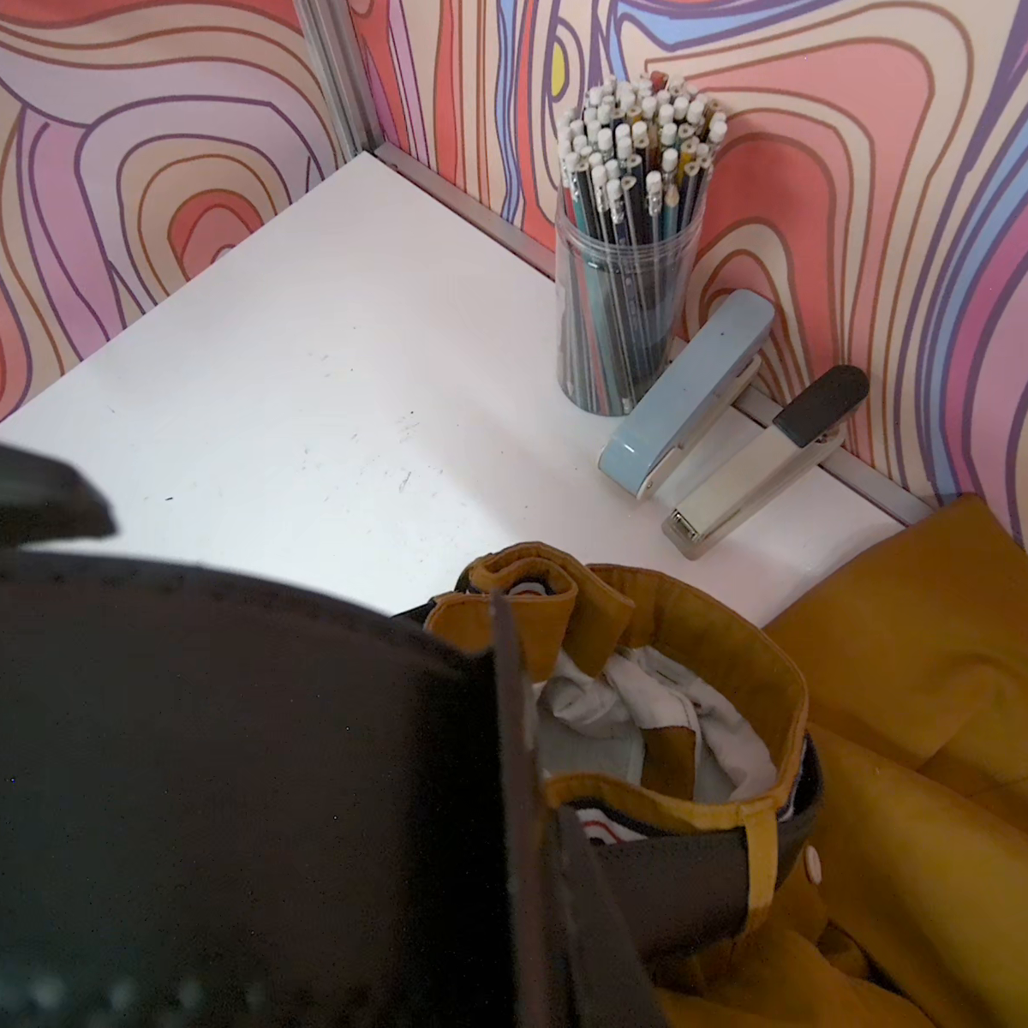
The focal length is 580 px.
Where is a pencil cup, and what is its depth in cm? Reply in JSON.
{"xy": [621, 287], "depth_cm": 34.4}
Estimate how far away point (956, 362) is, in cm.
34.4
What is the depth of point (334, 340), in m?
0.496
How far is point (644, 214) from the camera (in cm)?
30.1
